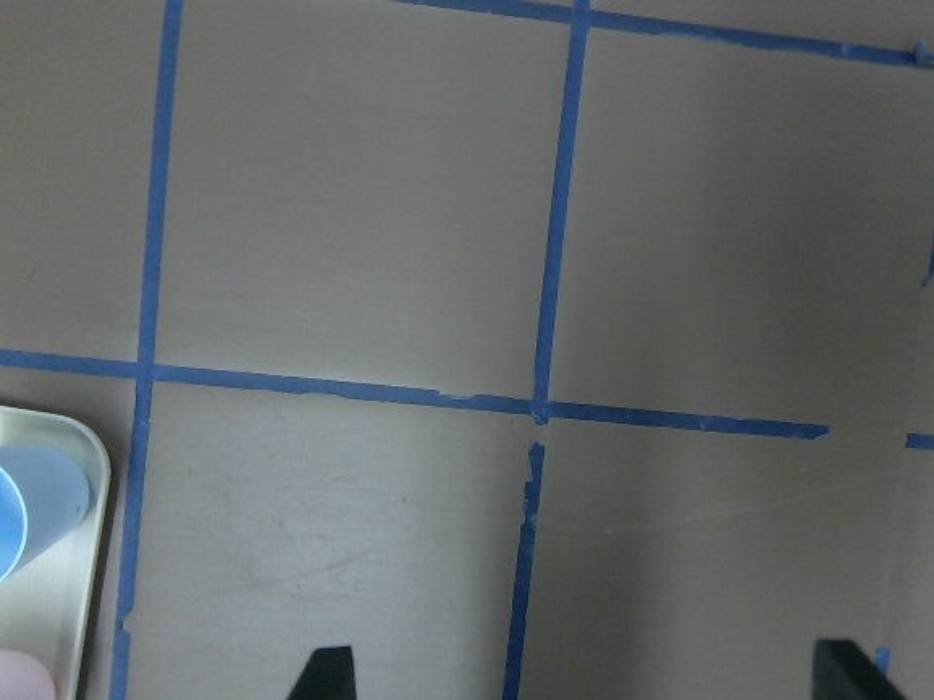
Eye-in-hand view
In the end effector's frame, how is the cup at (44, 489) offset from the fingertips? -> 26.5 centimetres to the left, 2.0 centimetres down and 22.9 centimetres forward
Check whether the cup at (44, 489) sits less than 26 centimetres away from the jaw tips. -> no
